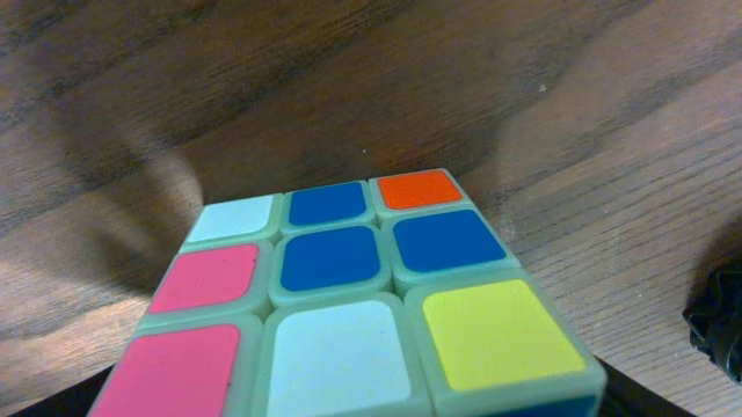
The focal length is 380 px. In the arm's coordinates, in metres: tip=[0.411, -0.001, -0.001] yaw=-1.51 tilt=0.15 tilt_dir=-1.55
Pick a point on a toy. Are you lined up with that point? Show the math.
Toy: pixel (413, 329)
Going straight down, the gripper lands at: (360, 314)
Gap right in the picture ≈ 0.001 m
Gap up in the picture ≈ 0.035 m, after correcting for the viewing angle (in raw pixels, the point is below the landing spot)
Picture right, in the arm's axes = (cos(yaw), sin(yaw)) = (cos(-1.51), sin(-1.51)) = (0.061, -0.998)
Picture up, in the arm's axes = (-sin(yaw), cos(yaw)) = (0.998, 0.061)
Move = gap right × picture right + gap up × picture up = 0.001 × (0.061, -0.998) + 0.035 × (0.998, 0.061) = (0.035, 0.001) m
New position = tip + move = (0.411, -0.001) + (0.035, 0.001) = (0.446, 0.000) m
Distance to move = √(0.035² + 0.001²) = 0.035 m
Lined up (within 0.02 m)? 0.035 ≥ 0.02, so no
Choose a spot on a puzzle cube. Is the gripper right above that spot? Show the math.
Puzzle cube: pixel (511, 366)
Going straight down, the gripper lands at: (360, 314)
Gap right in the picture ≈ 0.012 m
Gap up in the picture ≈ 0.034 m, after correcting for the viewing angle (in raw pixels, the point is below the landing spot)
Picture right, in the arm's axes = (cos(yaw), sin(yaw)) = (cos(-1.51), sin(-1.51)) = (0.061, -0.998)
Picture up, in the arm's axes = (-sin(yaw), cos(yaw)) = (0.998, 0.061)
Move = gap right × picture right + gap up × picture up = 0.012 × (0.061, -0.998) + 0.034 × (0.998, 0.061) = (0.035, -0.010) m
New position = tip + move = (0.411, -0.001) + (0.035, -0.010) = (0.446, -0.011) m
Distance to move = √(0.035² + (-0.010)²) = 0.036 m
Lined up (within 0.02 m)? 0.036 ≥ 0.02, so no
